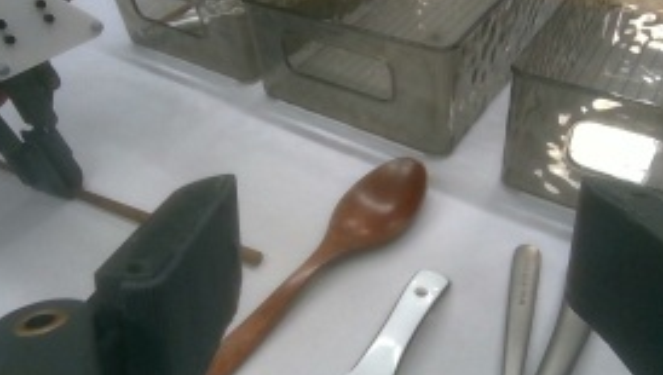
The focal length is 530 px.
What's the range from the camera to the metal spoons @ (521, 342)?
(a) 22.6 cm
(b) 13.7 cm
a
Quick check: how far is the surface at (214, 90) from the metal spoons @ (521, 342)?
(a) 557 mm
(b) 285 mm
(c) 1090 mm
b
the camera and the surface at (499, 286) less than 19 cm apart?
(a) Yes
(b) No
b
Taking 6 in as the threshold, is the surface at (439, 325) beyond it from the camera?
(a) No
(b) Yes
b
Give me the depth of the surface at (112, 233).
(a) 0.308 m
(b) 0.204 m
a
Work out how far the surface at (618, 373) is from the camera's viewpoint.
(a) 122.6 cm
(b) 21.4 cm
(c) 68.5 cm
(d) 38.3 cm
b
